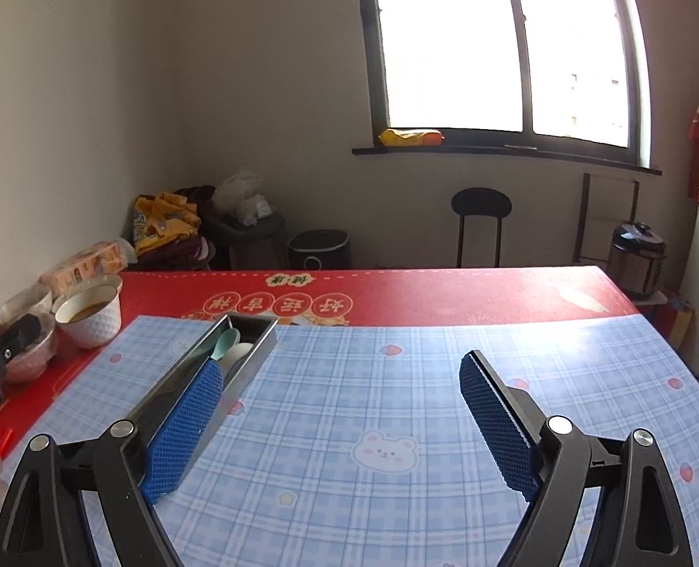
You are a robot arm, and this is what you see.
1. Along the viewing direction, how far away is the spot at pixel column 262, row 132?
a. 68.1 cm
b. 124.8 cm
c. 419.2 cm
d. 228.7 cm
b
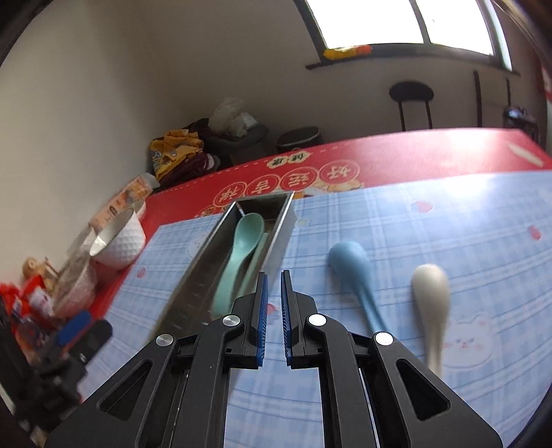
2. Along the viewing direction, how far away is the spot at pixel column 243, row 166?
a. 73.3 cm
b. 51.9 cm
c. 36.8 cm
b
